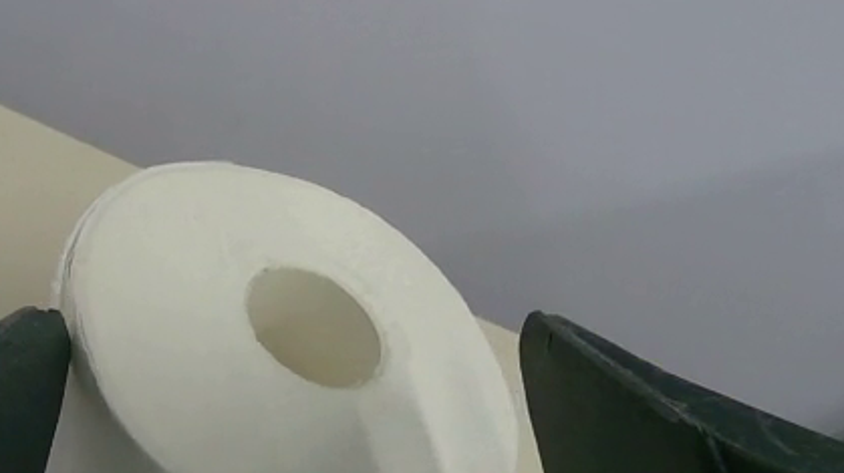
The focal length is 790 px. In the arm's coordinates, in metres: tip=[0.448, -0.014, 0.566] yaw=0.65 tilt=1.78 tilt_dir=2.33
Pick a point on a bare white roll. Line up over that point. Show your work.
Bare white roll: pixel (289, 429)
Going straight down, the gripper lands at: (255, 383)
Offset right in the image ≈ 0.008 m
Offset up in the image ≈ -0.009 m
Image right, in the arm's axes = (cos(yaw), sin(yaw)) = (cos(0.65), sin(0.65)) = (0.796, 0.605)
Image up, in the arm's axes = (-sin(yaw), cos(yaw)) = (-0.605, 0.796)
Move = offset right × image right + offset up × image up = 0.008 × (0.796, 0.605) + (-0.009) × (-0.605, 0.796) = (0.012, -0.002) m
Goal = tip + move = (0.448, -0.014) + (0.012, -0.002) = (0.460, -0.016) m
Distance to move = √(0.012² + (-0.002)²) = 0.012 m
Lined up before moving (within 0.02 m)? 0.012 < 0.02, so yes
